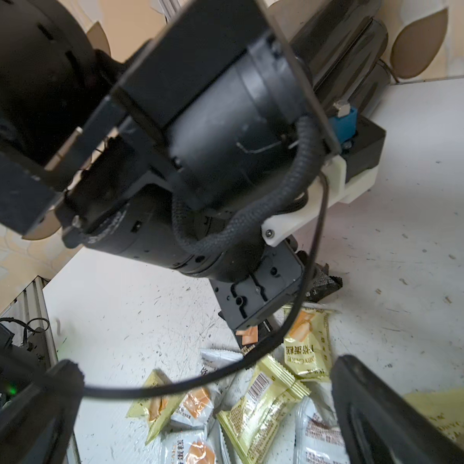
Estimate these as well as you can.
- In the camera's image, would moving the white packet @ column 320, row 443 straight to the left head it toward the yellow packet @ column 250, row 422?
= yes
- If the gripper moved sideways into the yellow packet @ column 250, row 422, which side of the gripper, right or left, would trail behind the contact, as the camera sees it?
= left
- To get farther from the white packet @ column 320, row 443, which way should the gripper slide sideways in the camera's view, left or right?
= left
